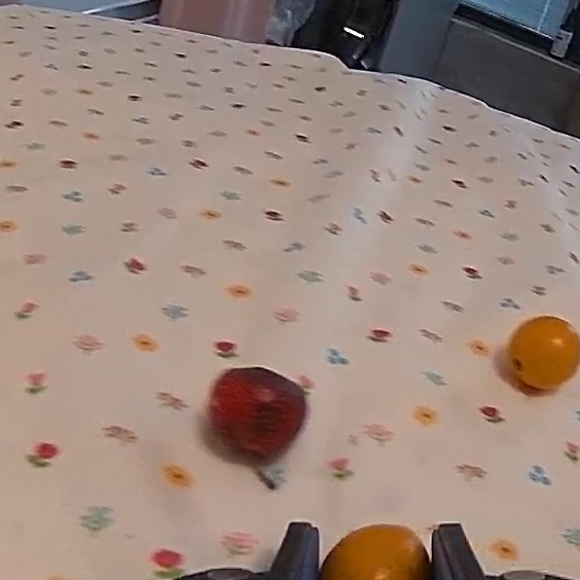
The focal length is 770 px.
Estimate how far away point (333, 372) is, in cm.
23.5
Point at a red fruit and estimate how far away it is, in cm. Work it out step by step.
Location: (256, 410)
Opposite edges: (208, 392), (298, 436)
Apparent span = √((298 - 208)² + (436 - 392)²) = 100 px
True span ≈ 2.5 cm
Distance = focal length × true span / apparent span = 770 × 2.5 / 100 = 19.2 cm
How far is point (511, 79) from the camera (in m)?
2.653
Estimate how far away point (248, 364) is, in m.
0.228
